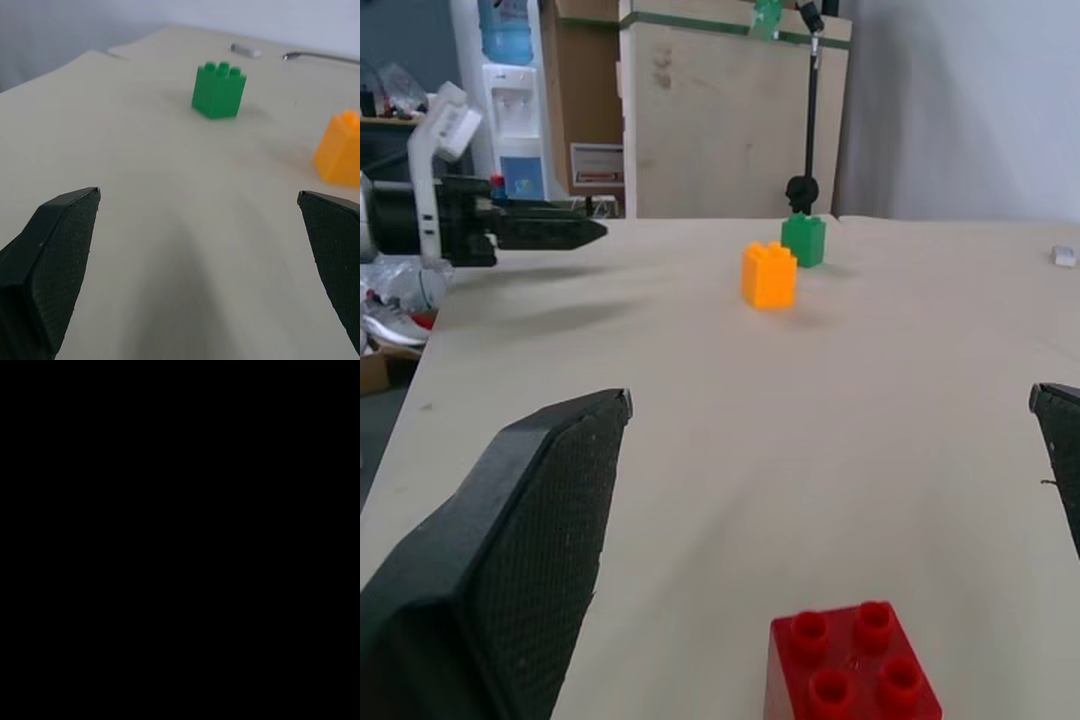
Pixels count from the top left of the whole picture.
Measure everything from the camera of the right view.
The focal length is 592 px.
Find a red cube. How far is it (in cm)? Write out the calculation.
Pixel: (852, 676)
Edges: (770, 660), (919, 660)
Size in pixels = 919 − 770 = 149 px
Real size ≈ 3.5 cm
Distance = focal length × real size / size in pixels = 592 × 3.5 / 149 = 13.9 cm
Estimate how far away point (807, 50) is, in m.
1.083
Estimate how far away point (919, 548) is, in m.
0.221
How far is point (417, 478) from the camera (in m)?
0.240
